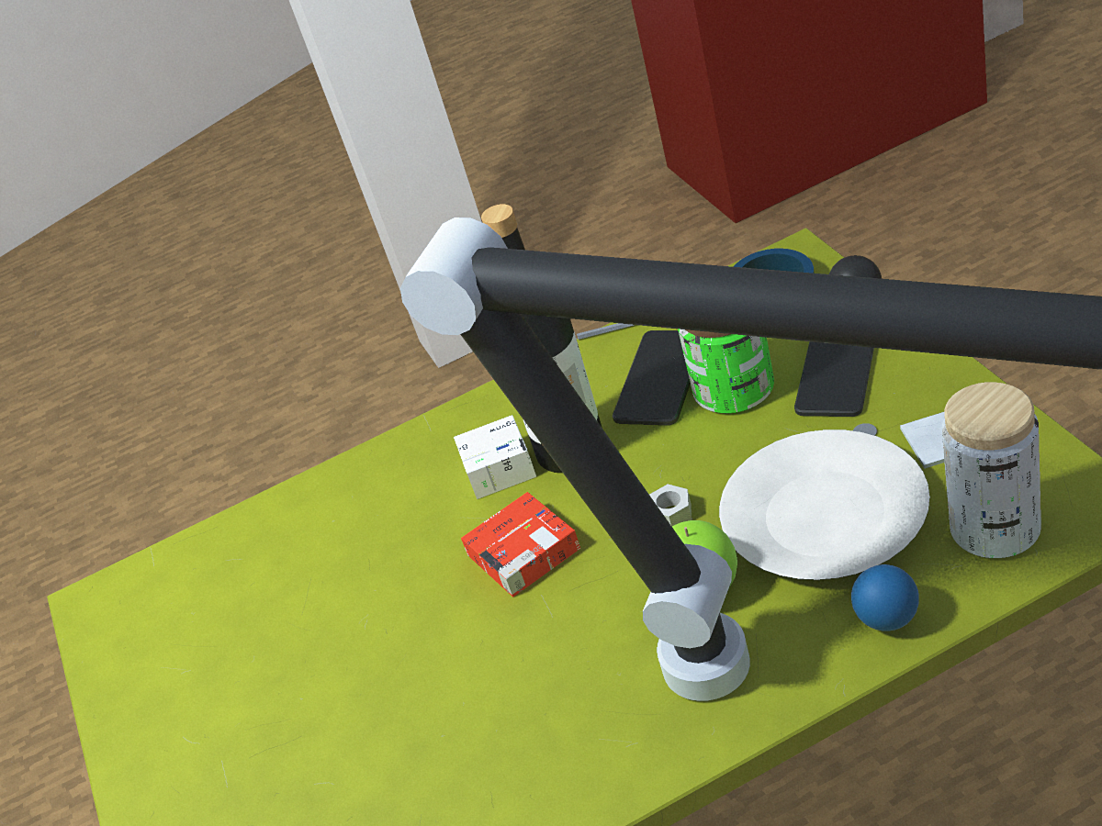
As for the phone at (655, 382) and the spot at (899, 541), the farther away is the phone at (655, 382).
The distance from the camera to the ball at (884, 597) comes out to 120 cm.
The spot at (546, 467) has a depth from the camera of 149 cm.
